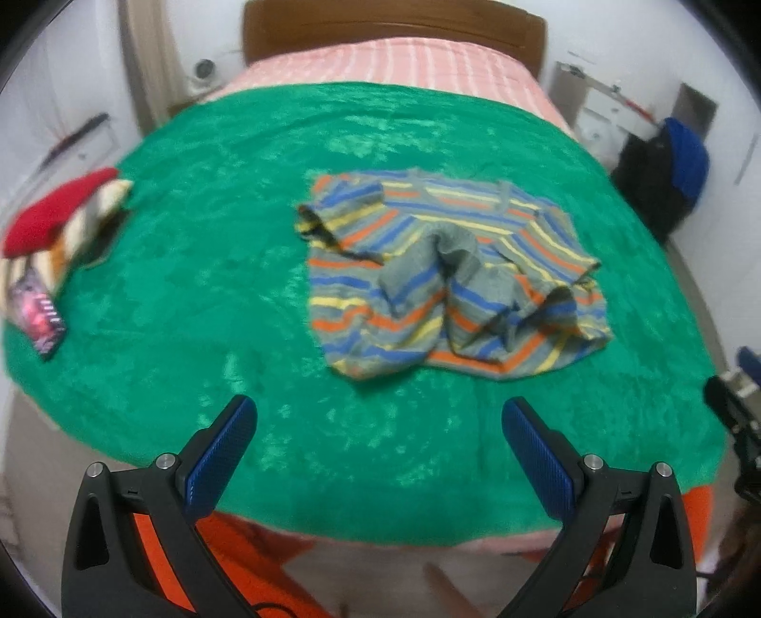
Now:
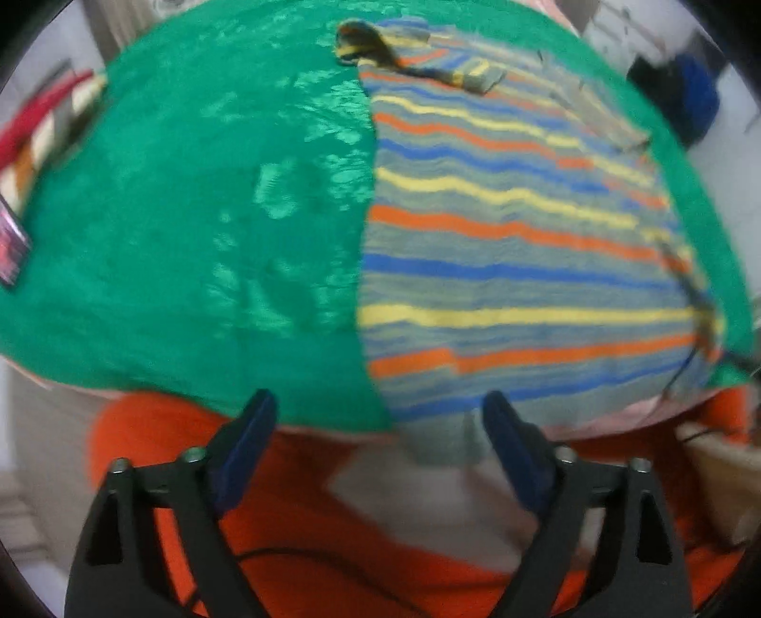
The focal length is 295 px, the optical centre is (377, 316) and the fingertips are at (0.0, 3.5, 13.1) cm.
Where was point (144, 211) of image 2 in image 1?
[153, 358]
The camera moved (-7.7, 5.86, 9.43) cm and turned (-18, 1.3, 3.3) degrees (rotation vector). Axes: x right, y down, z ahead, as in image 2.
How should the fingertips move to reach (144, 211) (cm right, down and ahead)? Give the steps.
Match in image 1: (153, 358)
Lens distortion: too large to triangulate
Estimated depth ~ 15.6 cm
Right of the camera ~ -17.1 cm
Down from the camera ~ -7.7 cm
Offset = (right, down, depth) - fingertips = (-17.1, -7.7, 15.6) - (0.0, 3.5, 13.1) = (-17.1, -11.2, 2.5) cm
Is that point where the fingertips would close? no
